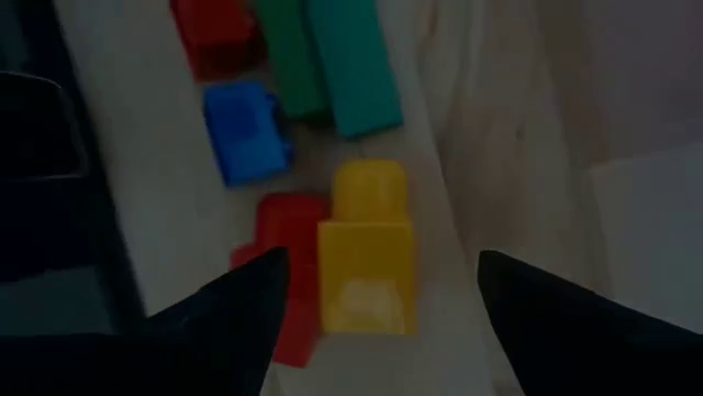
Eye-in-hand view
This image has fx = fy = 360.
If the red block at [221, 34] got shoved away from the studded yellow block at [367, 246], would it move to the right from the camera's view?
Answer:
No.
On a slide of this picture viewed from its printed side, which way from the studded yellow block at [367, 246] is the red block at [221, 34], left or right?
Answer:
Left.
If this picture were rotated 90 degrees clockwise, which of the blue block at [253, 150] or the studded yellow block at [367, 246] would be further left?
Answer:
The studded yellow block.
